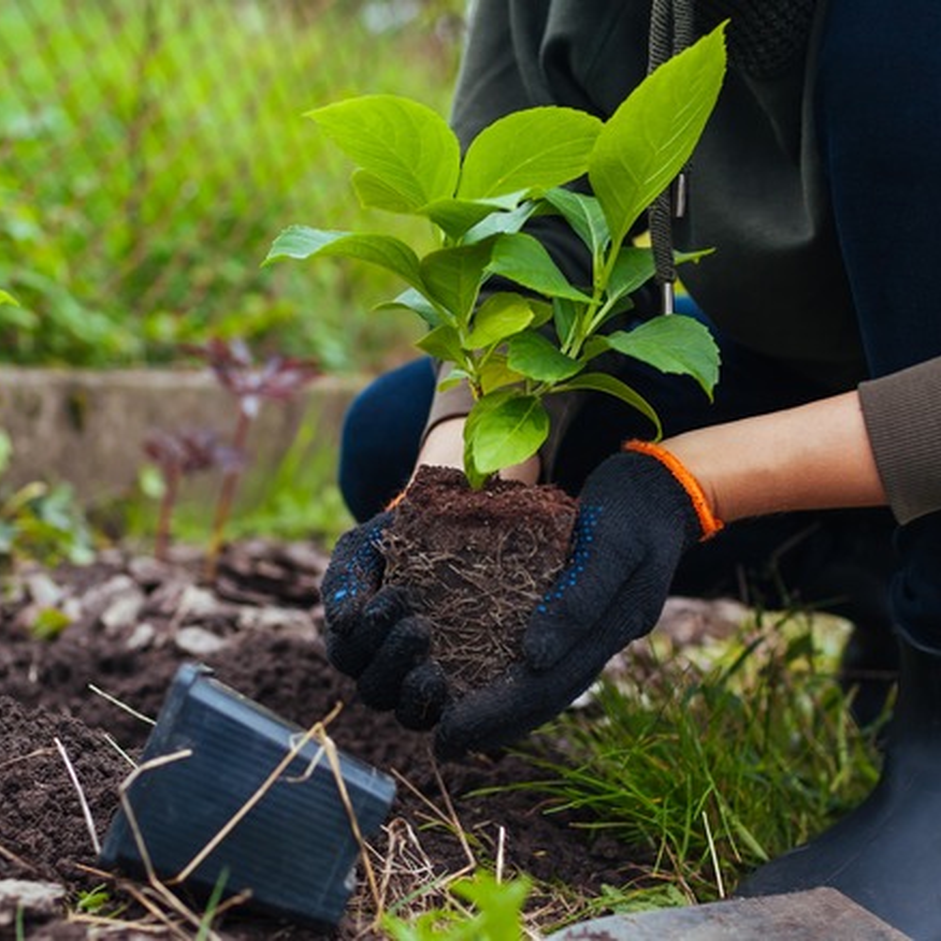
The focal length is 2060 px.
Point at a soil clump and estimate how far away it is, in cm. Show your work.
Position in the image: (478, 566)
Edge pixels: (460, 695), (488, 482)
Size in the image = √((488 − 460)² + (695 − 482)²) = 215 px
Physical size ≈ 10.1 cm
Depth = focal length × physical size ÷ size in the image = 2060 × 10.1 ÷ 215 = 96.8 cm
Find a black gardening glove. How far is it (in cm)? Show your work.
Position in the image: (589, 598)
Edge pixels: (454, 757), (682, 469)
Size in the image = √((682 − 454)² + (757 − 469)²) = 367 px
Physical size ≈ 17.1 cm
Depth = focal length × physical size ÷ size in the image = 2060 × 17.1 ÷ 367 = 96.0 cm
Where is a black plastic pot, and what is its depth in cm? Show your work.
Position in the image: (218, 791)
Edge pixels: (142, 757), (357, 858)
Size in the image = √((357 − 142)² + (858 − 757)²) = 238 px
Physical size ≈ 10.2 cm
Depth = focal length × physical size ÷ size in the image = 2060 × 10.2 ÷ 238 = 88.3 cm
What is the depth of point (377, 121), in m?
0.906
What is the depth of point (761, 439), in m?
0.986
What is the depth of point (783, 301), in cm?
114.1
